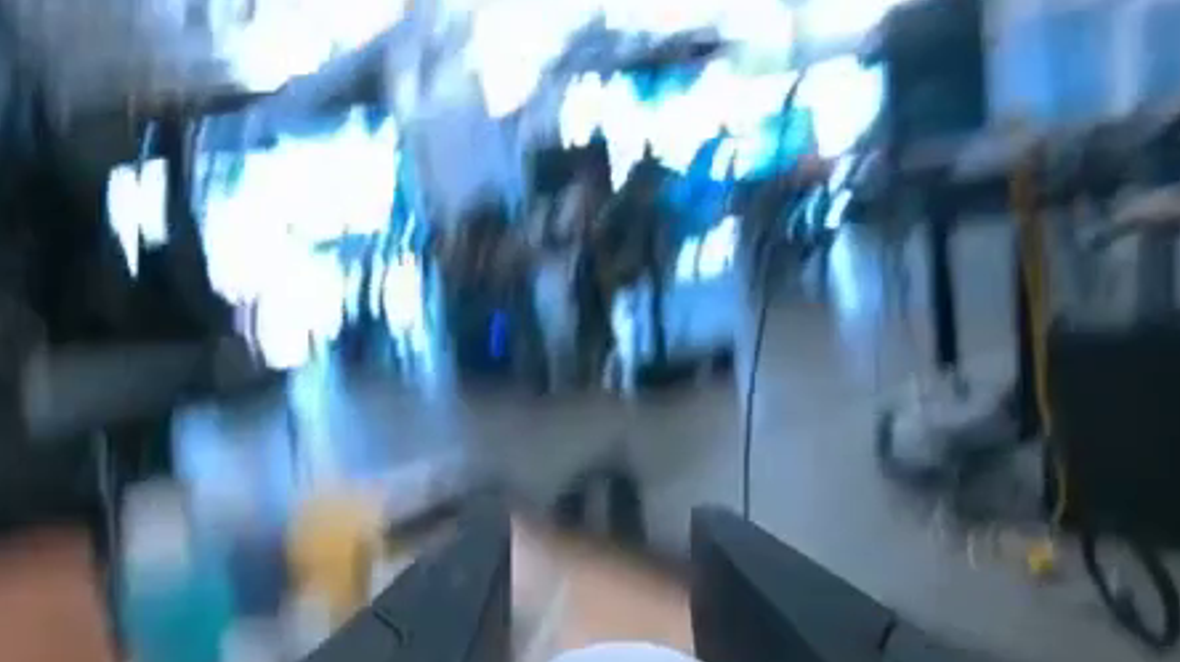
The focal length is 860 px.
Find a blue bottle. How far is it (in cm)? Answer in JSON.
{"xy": [179, 591], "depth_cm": 38.1}
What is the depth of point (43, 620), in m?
0.426
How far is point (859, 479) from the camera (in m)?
3.035
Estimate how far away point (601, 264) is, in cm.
450.3
